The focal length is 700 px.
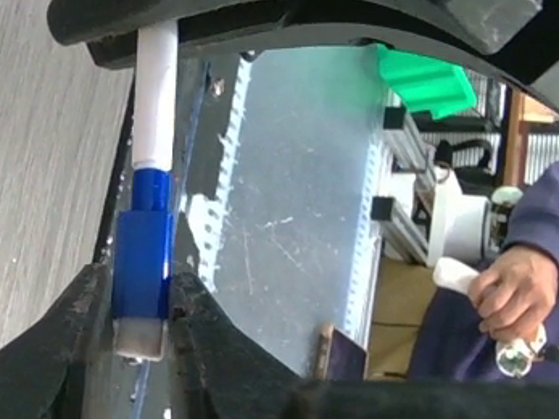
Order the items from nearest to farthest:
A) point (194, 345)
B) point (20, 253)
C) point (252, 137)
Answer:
1. point (194, 345)
2. point (20, 253)
3. point (252, 137)

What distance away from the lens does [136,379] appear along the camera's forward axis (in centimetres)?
39.7

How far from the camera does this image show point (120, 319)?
13.9 cm

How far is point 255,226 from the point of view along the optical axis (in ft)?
1.778

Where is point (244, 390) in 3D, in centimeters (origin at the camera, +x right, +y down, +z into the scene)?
(-0.4, 2.0, 7.9)

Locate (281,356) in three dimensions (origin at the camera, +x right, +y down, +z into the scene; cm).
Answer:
(-0.1, 12.6, 61.2)

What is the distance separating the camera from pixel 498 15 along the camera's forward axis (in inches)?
3.96

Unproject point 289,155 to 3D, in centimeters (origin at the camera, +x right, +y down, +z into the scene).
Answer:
(0.6, -4.5, 59.6)

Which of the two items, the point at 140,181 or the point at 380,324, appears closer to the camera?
the point at 140,181

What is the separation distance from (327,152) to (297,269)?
126 mm

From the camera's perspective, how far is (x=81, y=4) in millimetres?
162

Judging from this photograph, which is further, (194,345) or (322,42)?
(322,42)

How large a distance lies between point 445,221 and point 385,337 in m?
0.205

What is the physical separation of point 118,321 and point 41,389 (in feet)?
0.207

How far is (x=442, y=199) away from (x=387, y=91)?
0.281 metres

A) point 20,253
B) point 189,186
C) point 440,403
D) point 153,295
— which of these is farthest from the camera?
point 189,186

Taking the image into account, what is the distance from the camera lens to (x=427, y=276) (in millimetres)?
1080

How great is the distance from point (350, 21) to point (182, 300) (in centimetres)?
6.6

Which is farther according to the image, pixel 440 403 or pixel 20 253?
pixel 20 253

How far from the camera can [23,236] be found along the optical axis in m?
0.300

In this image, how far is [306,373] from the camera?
0.683 meters

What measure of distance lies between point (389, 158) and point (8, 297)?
695 mm

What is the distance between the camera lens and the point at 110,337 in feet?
0.436
